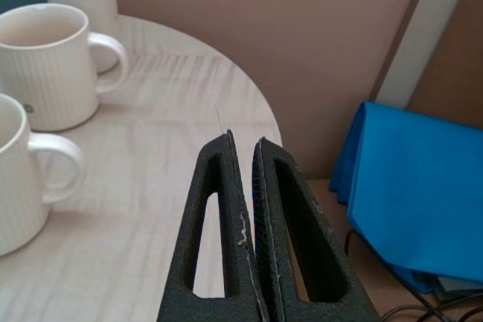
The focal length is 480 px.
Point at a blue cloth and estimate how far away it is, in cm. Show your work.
Position in the image: (439, 182)
Edges: (419, 288), (461, 125)
Size in pixels = sqrt((461 - 419)^2 + (288 - 125)^2) = 168 px
Actual size ≈ 25.8 cm
Depth = focal length * actual size / size in pixels = 480 * 25.8 / 168 = 73.7 cm
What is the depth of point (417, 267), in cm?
67.1
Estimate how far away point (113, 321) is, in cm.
33.0
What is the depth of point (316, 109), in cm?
86.0
